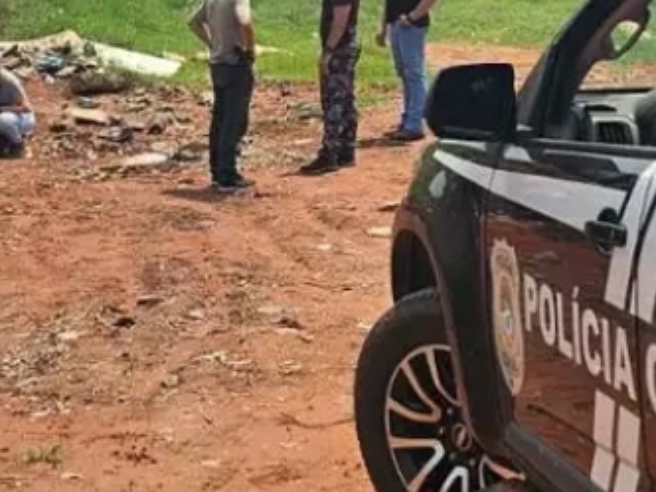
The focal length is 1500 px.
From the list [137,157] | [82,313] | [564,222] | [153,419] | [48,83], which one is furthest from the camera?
[48,83]

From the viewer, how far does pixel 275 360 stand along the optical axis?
6966 mm

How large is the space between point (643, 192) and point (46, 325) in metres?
5.27

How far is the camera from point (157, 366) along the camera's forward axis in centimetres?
698

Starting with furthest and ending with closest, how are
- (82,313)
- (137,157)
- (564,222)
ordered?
(137,157), (82,313), (564,222)

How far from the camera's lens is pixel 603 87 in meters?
4.14

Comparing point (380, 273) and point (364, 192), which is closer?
point (380, 273)

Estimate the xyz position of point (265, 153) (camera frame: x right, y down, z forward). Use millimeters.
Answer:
(-550, -820, 13138)

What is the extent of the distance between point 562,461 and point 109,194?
8.02 metres

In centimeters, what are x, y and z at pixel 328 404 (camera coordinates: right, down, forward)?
(0, 66, 631)

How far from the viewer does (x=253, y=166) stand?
12.5 m

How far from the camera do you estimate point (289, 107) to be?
15.8 metres

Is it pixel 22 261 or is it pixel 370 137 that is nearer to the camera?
pixel 22 261

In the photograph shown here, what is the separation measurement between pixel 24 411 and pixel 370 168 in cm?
587

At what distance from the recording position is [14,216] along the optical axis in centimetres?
1047

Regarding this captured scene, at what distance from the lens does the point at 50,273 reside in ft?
29.0

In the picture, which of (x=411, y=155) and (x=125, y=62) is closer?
(x=411, y=155)

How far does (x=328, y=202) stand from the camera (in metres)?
10.7

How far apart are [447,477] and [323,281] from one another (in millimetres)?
4028

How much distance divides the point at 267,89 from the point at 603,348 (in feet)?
46.9

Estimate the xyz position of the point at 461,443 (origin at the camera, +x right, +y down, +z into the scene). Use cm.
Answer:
(39, 58, 446)

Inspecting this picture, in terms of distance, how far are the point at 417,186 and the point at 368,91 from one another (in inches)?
481

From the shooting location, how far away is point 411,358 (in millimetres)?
4435
